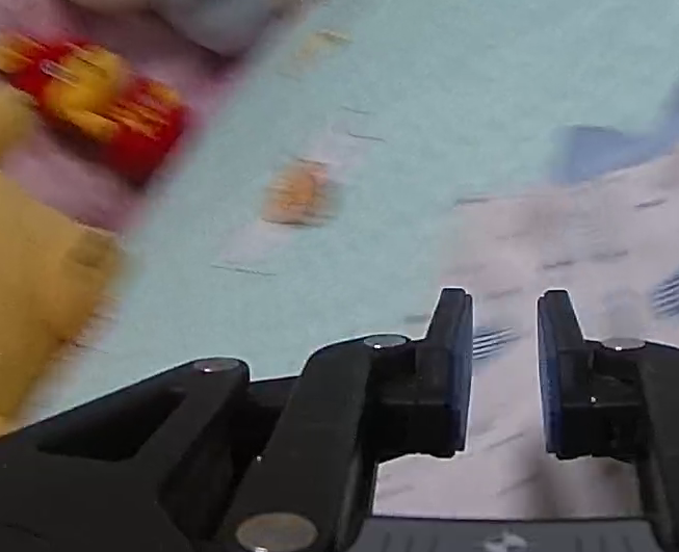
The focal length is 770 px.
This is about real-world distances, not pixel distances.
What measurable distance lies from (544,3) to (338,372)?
0.351 metres

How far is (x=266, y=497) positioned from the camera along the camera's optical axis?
71 millimetres

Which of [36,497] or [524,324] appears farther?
[524,324]

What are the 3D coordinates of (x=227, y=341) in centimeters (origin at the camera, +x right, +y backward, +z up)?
(-6.8, -46.7, -4.0)

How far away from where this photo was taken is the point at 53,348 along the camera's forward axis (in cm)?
86.6

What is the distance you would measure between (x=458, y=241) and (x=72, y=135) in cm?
101.2

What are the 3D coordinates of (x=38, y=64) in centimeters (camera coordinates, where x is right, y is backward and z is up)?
(-48.9, -114.0, 30.6)

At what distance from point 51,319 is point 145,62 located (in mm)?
607

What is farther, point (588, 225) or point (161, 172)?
point (161, 172)

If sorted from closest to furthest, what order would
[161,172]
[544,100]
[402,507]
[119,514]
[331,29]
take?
[119,514]
[402,507]
[544,100]
[331,29]
[161,172]

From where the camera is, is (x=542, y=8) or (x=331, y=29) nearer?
(x=542, y=8)

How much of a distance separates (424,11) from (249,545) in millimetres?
564

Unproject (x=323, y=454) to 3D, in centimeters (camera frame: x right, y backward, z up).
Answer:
(-0.2, -7.8, -1.8)

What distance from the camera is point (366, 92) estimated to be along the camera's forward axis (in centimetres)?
55.2

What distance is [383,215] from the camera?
392 millimetres

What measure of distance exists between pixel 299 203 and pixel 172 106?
747 mm

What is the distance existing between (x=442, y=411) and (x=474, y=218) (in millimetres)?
199

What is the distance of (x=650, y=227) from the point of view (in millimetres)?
205

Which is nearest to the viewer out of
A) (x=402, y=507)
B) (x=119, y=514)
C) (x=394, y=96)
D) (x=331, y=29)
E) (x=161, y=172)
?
(x=119, y=514)

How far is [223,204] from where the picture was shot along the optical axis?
69.2 cm

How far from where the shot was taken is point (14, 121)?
957 mm

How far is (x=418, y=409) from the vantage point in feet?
0.311

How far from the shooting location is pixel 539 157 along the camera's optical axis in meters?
0.298
